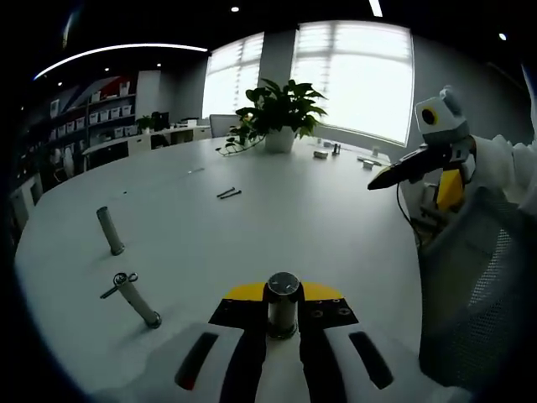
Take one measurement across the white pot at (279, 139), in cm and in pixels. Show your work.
Physical size ≈ 13.7 cm
Edges: (264, 139), (294, 139)
Apparent size = 294 − 264 = 30 px
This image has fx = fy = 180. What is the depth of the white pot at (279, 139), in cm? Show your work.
Distance = focal length × physical size ÷ apparent size = 180 × 13.7 ÷ 30 = 82.2 cm
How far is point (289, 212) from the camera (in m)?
0.313
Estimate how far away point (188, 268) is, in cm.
17.4
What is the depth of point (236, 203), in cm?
32.3
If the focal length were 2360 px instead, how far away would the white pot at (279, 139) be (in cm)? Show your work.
Distance = focal length × physical size ÷ apparent size = 2360 × 13.7 ÷ 30 = 1077.7 cm
